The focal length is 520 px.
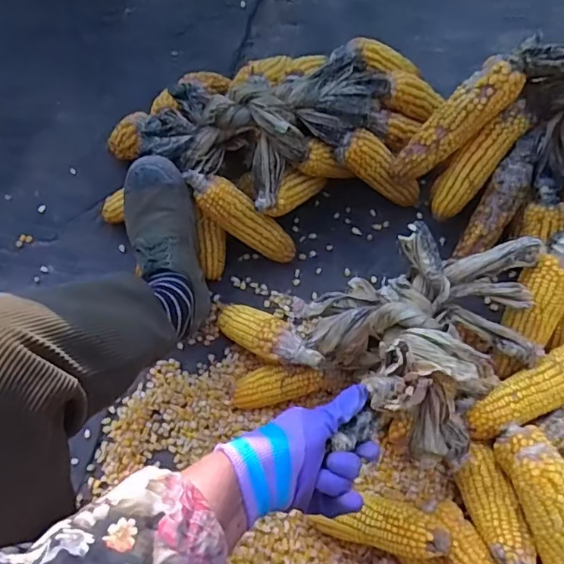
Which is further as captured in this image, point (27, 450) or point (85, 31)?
point (85, 31)

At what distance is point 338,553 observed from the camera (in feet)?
2.063

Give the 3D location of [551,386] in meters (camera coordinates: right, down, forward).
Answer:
(0.317, 0.123, 0.617)

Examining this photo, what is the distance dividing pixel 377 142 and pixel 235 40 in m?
0.450

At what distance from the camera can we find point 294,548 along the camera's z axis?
25.03 inches

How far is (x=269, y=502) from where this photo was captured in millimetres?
421

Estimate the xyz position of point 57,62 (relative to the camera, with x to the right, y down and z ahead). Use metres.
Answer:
(-0.461, -0.452, 1.081)

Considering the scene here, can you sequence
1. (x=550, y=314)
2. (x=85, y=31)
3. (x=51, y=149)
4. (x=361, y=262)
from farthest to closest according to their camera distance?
(x=85, y=31), (x=51, y=149), (x=361, y=262), (x=550, y=314)

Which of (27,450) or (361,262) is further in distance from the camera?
(361,262)

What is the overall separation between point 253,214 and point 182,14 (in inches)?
22.27

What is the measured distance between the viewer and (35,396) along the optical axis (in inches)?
13.58

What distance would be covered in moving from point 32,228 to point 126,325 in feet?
1.596

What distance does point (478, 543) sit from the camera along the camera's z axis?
55.9 cm

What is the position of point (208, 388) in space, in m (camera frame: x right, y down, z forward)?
(-0.108, 0.156, 0.766)

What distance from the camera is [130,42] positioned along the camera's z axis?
108.5 centimetres

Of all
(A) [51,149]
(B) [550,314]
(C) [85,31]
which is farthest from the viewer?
(C) [85,31]

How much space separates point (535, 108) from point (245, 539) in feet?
2.216

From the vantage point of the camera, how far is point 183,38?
3.372 feet

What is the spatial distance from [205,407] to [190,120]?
408 mm

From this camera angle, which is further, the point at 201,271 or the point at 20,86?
the point at 20,86

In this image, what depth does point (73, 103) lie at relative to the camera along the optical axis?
1.000 metres

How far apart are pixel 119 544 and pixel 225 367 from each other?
45.9cm

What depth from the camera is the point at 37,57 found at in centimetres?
109.5
